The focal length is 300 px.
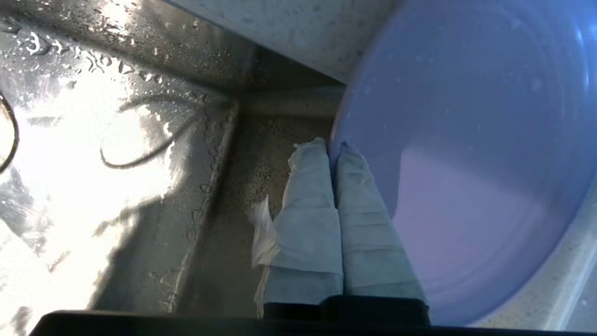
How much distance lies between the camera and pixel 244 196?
306 mm

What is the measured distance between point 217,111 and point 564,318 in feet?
1.14

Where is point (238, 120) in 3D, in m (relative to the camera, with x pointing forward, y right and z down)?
(0.341, -0.069, -0.055)

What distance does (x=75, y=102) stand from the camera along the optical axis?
0.935 ft

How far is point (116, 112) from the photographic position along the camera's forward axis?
300 millimetres

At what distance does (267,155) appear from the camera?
281 millimetres

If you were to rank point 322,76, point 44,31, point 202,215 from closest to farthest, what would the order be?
1. point 322,76
2. point 44,31
3. point 202,215

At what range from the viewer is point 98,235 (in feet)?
1.04

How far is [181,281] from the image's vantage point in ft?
1.19

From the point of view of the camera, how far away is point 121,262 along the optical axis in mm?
331

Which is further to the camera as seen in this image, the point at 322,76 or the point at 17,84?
the point at 17,84

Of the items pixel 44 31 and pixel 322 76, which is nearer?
pixel 322 76

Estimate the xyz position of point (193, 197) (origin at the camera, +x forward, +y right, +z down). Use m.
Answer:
(0.349, -0.122, 0.033)

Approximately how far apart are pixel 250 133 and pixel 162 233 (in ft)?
0.51

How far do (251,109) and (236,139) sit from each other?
0.04 metres

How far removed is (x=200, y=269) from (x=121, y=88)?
213 millimetres

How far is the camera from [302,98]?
21.9 cm
